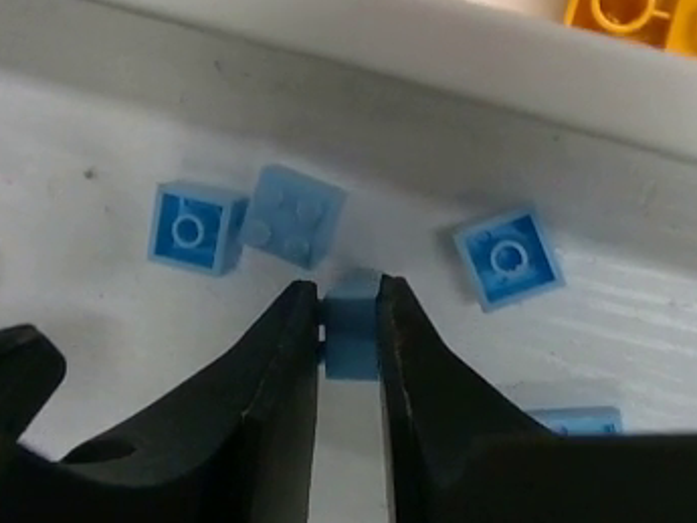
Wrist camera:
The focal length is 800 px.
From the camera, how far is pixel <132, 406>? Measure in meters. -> 0.179 meters
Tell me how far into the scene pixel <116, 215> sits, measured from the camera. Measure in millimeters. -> 172 millimeters
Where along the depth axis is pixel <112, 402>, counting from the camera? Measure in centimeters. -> 18.0 centimeters
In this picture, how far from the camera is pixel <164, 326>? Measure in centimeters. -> 17.4 centimeters
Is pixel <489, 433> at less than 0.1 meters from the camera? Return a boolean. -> true
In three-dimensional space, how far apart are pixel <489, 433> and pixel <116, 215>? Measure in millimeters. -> 116 millimeters
